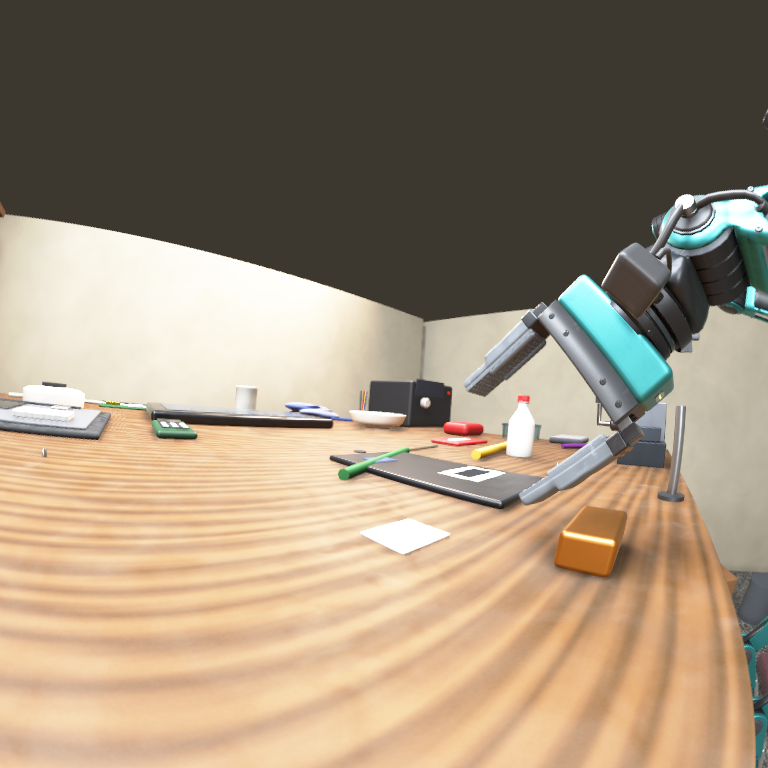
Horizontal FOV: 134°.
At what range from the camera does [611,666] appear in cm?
8.1

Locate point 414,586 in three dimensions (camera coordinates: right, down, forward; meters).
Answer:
(0.019, 0.123, 0.174)

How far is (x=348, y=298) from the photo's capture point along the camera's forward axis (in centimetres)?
213.0

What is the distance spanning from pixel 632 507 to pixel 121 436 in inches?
32.64

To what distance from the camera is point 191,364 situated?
1.448 metres

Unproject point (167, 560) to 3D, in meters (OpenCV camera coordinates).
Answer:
(-0.135, 0.110, 0.154)

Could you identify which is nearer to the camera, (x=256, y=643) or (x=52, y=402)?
(x=256, y=643)

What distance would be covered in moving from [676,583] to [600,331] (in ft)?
0.605

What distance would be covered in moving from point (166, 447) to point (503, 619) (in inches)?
21.85

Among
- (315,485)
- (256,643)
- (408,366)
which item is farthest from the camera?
(408,366)

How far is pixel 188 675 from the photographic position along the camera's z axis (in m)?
0.074

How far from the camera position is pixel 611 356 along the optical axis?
0.169 metres

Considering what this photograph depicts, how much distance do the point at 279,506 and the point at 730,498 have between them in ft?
7.121

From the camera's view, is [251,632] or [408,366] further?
[408,366]

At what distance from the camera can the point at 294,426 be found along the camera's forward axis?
104.0 cm

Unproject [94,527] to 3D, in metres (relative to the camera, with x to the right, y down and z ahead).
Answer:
(-0.212, 0.105, 0.158)

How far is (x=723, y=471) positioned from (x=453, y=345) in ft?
6.919

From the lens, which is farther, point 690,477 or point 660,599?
point 690,477

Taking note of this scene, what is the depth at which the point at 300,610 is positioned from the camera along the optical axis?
0.138 metres

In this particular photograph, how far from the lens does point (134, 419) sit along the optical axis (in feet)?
2.398

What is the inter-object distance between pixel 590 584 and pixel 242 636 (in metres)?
0.206

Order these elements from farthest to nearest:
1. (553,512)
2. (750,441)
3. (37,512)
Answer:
(750,441), (553,512), (37,512)

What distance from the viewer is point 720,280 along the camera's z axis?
12.1 cm
